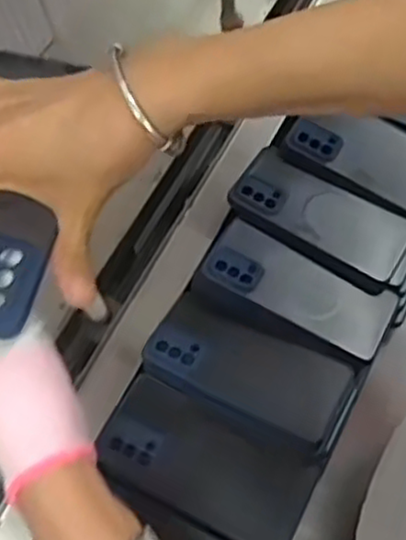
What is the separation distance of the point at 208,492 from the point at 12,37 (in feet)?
1.554

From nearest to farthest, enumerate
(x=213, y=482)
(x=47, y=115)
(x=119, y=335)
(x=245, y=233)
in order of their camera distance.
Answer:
(x=47, y=115)
(x=213, y=482)
(x=245, y=233)
(x=119, y=335)

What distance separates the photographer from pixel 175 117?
0.328 m

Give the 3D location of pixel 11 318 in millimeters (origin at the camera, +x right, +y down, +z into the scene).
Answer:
(-91, 23, 350)

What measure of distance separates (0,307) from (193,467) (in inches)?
10.34

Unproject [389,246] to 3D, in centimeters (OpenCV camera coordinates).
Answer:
(16.5, -2.1, 62.7)

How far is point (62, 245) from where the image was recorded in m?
0.368

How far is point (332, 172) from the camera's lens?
64.8cm

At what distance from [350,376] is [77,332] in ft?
0.775

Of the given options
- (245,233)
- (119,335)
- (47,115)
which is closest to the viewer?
(47,115)

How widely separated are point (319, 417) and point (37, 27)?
19.32 inches

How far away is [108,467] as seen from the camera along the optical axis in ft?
1.830

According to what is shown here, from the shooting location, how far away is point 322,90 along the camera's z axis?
0.337 m

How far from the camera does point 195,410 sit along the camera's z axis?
22.73 inches

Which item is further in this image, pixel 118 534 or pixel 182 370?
pixel 182 370

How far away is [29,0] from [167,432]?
451mm

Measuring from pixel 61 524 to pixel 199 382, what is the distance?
249mm

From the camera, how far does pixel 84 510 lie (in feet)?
1.112

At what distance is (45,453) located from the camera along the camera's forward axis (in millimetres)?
346

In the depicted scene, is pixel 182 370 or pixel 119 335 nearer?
pixel 182 370

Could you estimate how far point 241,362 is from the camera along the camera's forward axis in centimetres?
59.2

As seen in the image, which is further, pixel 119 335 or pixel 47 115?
pixel 119 335

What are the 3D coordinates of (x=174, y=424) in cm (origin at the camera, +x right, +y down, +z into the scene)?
(-2.1, 12.0, 57.3)
